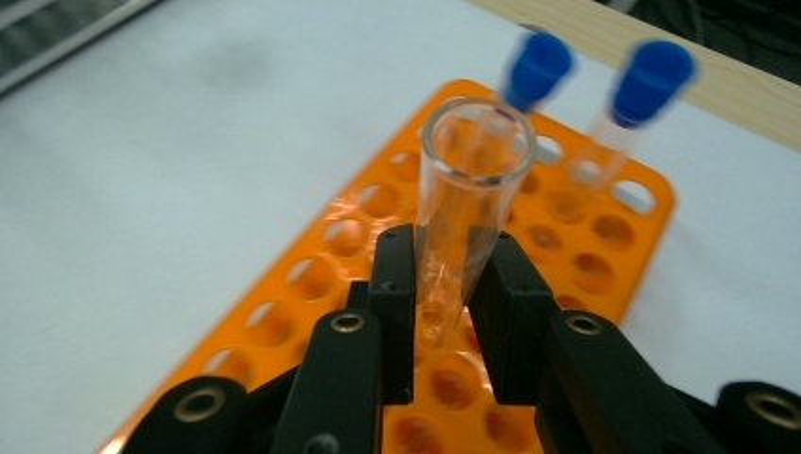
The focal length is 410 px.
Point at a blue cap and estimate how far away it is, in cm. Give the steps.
Position in the image: (543, 63)
Edge pixels: (515, 62), (555, 82)
Size in the image = √((555 − 515)² + (82 − 62)²) = 45 px
Real size ≈ 1.2 cm
Depth = focal length × real size / size in the image = 410 × 1.2 / 45 = 10.9 cm
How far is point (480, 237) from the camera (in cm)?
6.8
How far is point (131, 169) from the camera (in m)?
0.24
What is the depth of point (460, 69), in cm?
28.4
